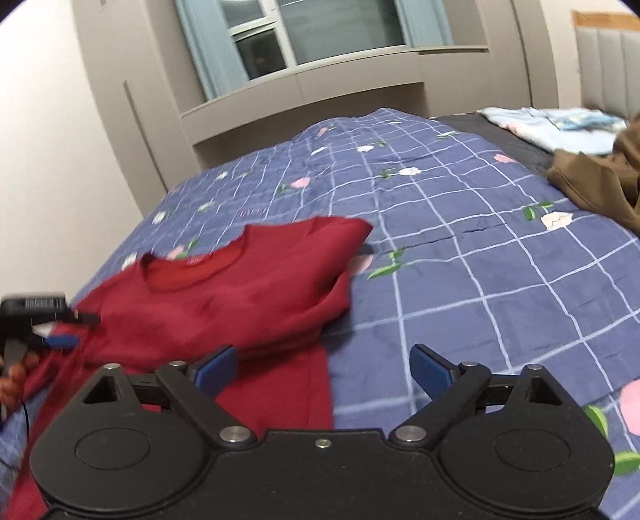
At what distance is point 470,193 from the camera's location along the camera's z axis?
0.363m

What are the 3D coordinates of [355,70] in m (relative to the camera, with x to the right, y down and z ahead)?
(0.171, -1.092, 1.313)

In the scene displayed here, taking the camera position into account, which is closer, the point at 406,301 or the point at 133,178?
the point at 406,301

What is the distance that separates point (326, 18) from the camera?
1638 millimetres

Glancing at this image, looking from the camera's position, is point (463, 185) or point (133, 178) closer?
point (463, 185)

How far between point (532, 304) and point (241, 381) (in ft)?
0.764

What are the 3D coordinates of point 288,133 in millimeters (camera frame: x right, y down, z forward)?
(-206, -840, 1620)

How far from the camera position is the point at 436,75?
1.305m

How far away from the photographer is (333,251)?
0.888 ft

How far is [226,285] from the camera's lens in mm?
339

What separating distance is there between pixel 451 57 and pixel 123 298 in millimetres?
1827

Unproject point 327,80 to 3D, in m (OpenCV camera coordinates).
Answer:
(0.023, -1.038, 1.347)

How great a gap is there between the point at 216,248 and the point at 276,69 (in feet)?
6.612

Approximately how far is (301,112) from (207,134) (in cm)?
55.3

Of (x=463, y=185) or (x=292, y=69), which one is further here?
(x=292, y=69)

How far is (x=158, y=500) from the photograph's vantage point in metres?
0.033

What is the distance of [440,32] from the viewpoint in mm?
1443

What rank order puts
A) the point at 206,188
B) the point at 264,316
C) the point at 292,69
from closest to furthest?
the point at 264,316 < the point at 206,188 < the point at 292,69

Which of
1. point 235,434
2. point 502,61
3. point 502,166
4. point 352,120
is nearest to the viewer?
point 235,434

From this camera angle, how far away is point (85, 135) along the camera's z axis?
1.208 metres

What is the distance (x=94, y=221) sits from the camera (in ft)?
4.268

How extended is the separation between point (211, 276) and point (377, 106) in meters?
1.569

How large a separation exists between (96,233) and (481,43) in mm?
2514
